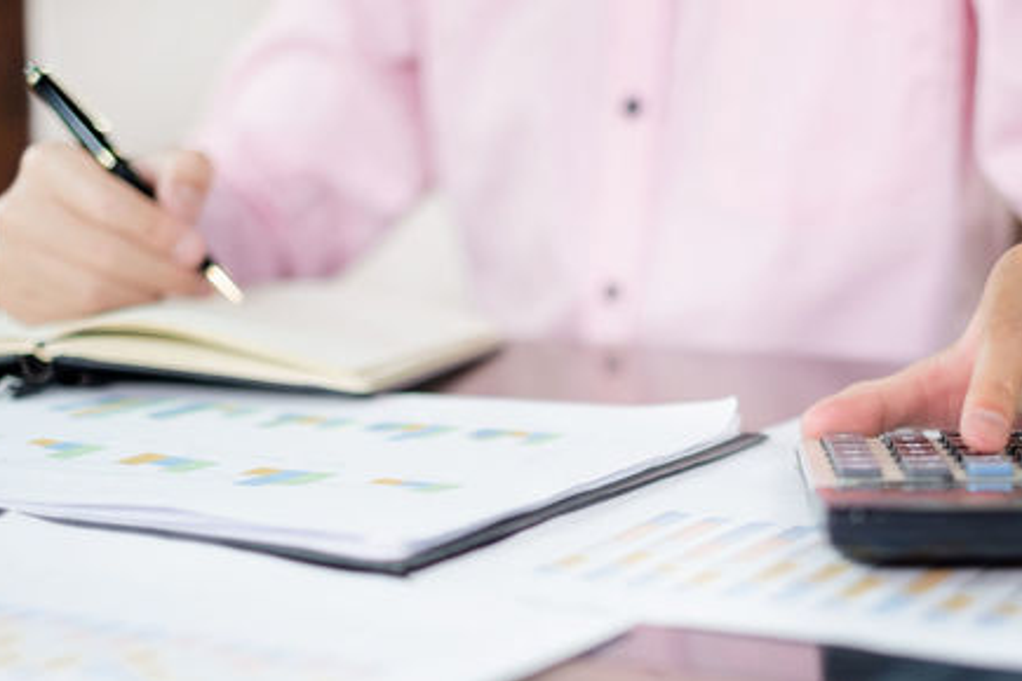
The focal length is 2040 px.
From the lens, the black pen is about 903 mm away.
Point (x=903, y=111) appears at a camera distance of 1101 mm.
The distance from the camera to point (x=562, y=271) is 1185 mm.
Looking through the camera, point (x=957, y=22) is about 1088 mm away.
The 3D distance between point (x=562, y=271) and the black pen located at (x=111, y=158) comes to 342 mm.
